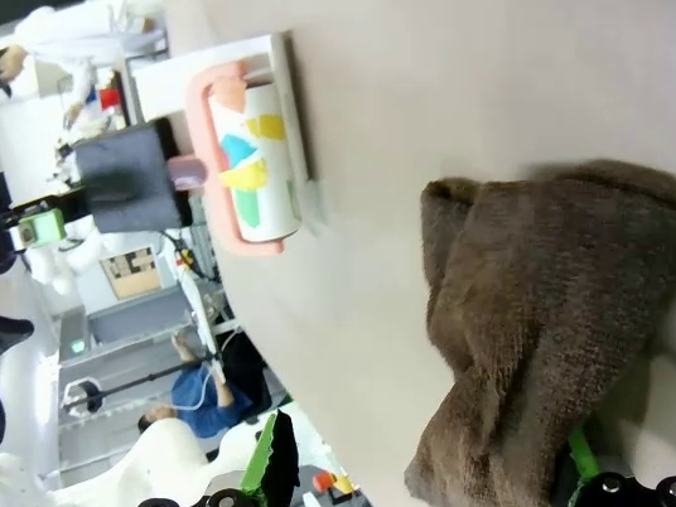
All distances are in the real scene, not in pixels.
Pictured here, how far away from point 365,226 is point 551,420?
17.0 centimetres

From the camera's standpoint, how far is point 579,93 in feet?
0.395

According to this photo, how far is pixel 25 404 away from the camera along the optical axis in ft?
11.354

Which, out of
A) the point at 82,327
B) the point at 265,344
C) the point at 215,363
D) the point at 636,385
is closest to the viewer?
the point at 636,385

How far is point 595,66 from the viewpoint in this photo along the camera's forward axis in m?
0.112

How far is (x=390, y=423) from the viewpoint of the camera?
32.3cm

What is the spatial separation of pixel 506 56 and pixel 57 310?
241.74 inches

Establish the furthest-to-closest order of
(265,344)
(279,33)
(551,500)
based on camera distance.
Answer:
(265,344), (279,33), (551,500)

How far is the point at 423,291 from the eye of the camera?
233mm

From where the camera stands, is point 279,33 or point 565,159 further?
point 279,33

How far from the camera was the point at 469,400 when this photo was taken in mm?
144

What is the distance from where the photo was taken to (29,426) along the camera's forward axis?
3323mm

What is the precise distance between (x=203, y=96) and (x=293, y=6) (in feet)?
0.262

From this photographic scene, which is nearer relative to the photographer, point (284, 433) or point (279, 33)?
point (284, 433)

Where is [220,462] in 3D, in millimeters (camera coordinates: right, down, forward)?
(-190, 335, 673)

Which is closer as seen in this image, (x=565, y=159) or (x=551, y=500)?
(x=551, y=500)

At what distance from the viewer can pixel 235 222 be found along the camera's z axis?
1.016ft

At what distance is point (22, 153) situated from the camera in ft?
14.990

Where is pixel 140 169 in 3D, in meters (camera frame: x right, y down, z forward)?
(-0.137, -0.060, 0.297)

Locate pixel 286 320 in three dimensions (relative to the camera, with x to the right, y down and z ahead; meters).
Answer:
(-0.055, 0.073, 0.491)

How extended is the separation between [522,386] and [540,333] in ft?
0.059

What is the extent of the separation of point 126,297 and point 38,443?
6.481 feet

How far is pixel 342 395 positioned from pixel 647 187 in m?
0.336
